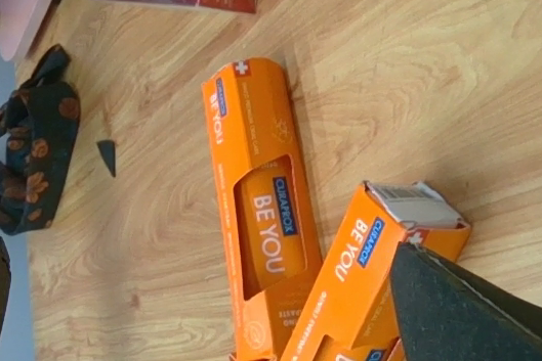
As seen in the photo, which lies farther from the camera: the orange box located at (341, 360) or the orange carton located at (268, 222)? orange carton
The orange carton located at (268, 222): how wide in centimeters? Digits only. 4.7
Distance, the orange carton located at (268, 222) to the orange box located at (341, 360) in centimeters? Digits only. 8.4
